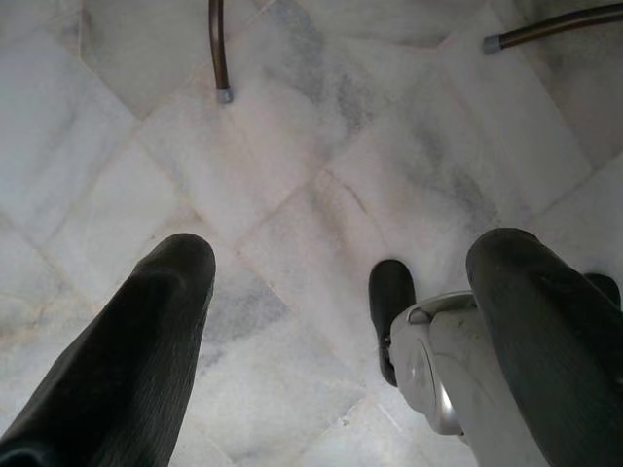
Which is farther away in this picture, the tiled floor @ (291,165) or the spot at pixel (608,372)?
The tiled floor @ (291,165).

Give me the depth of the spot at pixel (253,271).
62.0 centimetres.

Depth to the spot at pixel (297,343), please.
60.9 centimetres.

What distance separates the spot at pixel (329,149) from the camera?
61.2 centimetres.

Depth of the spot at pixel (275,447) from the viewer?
60.8 centimetres.

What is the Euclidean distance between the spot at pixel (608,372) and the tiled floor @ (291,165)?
57.8 centimetres.

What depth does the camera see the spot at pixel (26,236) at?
65.7 centimetres.

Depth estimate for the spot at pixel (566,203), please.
58.3 centimetres.

